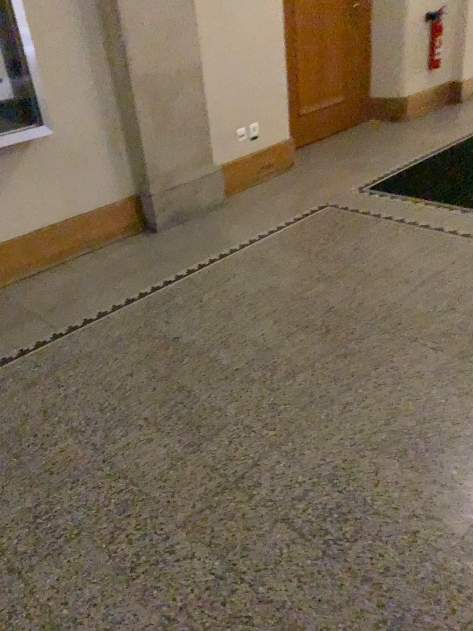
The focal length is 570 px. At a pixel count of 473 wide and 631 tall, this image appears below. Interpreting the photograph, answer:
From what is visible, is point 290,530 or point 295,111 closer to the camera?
point 290,530

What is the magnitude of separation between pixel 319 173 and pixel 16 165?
217 cm

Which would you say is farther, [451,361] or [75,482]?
[451,361]

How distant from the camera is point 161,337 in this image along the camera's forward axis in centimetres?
249

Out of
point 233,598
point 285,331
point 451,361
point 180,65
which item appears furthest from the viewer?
point 180,65

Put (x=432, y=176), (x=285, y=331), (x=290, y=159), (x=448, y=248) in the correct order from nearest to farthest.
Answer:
(x=285, y=331) < (x=448, y=248) < (x=432, y=176) < (x=290, y=159)

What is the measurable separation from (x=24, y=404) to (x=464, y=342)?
171 centimetres

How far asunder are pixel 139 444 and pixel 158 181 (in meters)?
2.02

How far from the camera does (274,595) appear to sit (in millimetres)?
1412

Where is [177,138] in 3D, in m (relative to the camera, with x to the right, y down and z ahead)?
(-0.36, -1.09, 3.49)

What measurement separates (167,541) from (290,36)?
3914 mm

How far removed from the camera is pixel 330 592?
1404mm

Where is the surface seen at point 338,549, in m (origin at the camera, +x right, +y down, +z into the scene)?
(0.27, 0.61, 1.50)

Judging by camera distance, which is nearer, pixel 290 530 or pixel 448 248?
pixel 290 530

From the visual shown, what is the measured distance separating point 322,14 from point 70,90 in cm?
267

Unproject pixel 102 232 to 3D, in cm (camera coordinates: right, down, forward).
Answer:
(-81, -50, 344)

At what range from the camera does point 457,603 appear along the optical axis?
1.35m

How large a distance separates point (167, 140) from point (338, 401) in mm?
2139

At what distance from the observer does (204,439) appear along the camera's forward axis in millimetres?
1915

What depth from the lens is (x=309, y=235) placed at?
3268 millimetres

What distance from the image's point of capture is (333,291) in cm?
268

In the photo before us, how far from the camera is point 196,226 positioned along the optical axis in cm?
354

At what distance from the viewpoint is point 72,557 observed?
5.12ft
